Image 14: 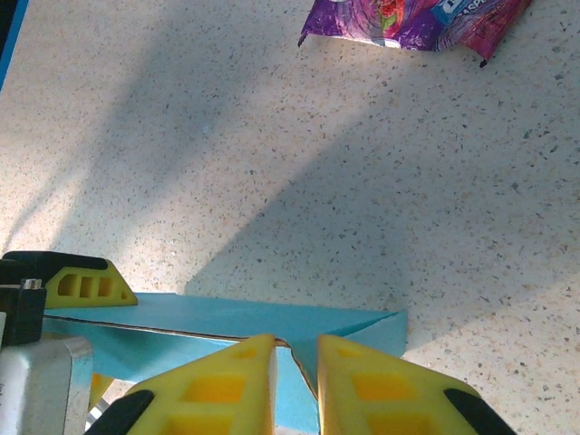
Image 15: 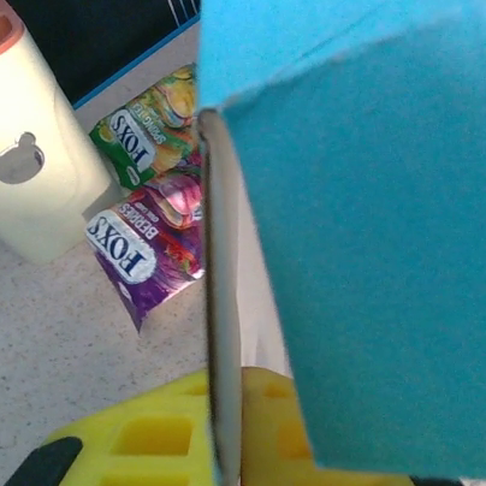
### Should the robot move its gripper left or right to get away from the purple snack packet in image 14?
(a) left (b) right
(a)

